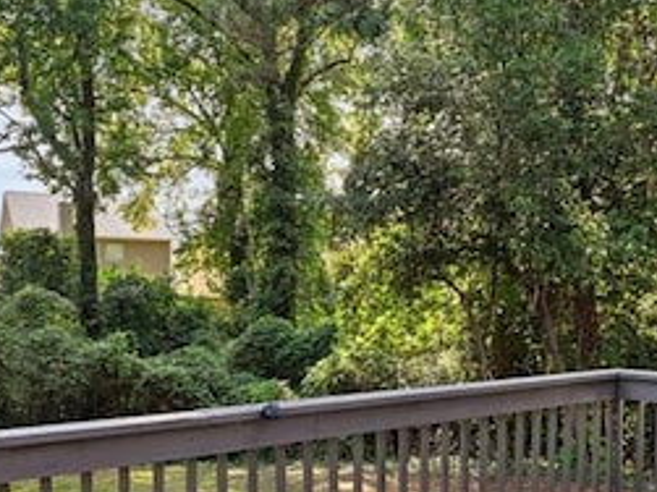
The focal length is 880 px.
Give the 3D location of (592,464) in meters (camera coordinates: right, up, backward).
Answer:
(1.40, -1.15, -4.45)

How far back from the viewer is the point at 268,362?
40.9 ft

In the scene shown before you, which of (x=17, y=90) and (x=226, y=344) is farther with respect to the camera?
(x=17, y=90)

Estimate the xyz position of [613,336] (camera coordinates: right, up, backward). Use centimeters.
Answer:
(299, -95, -896)

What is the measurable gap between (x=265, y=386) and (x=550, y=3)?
18.0ft

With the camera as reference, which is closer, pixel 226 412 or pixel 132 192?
pixel 226 412

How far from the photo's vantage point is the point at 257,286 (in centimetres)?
1561

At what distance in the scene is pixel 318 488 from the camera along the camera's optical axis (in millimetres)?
8127

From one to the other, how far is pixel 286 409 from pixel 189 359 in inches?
333

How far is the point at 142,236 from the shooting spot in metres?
28.9

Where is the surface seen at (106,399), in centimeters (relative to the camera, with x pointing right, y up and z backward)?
(-266, -187, -1059)

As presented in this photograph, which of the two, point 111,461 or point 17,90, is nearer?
point 111,461

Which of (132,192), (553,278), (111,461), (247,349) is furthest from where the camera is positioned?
(132,192)

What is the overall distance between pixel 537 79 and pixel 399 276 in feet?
7.23

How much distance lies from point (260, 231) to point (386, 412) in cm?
1274

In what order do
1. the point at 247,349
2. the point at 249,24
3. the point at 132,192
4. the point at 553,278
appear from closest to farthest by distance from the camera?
1. the point at 553,278
2. the point at 249,24
3. the point at 247,349
4. the point at 132,192

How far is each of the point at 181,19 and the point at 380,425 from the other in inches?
576

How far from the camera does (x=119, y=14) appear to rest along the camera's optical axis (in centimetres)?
1611

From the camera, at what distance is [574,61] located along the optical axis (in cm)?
756

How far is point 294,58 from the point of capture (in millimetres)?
16337

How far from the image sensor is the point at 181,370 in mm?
10735

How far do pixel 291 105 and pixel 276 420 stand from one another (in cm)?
1355

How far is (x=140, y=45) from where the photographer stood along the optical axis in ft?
57.4
